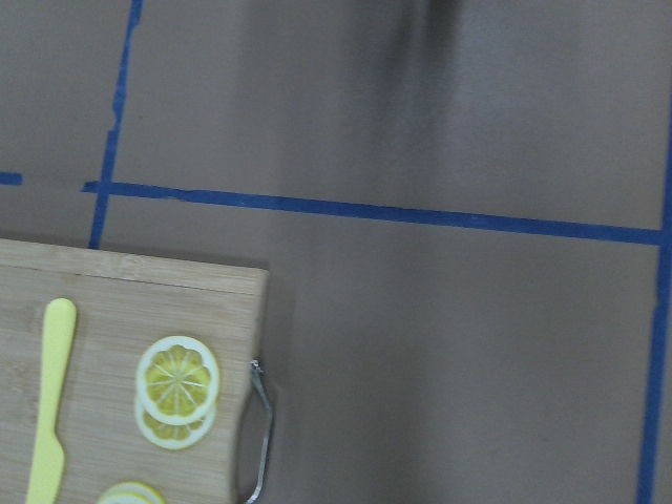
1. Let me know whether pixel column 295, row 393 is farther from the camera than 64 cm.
no
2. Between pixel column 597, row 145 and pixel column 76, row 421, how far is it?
40.9 cm
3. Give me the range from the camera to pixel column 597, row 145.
32.8 cm
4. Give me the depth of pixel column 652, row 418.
31.0 cm
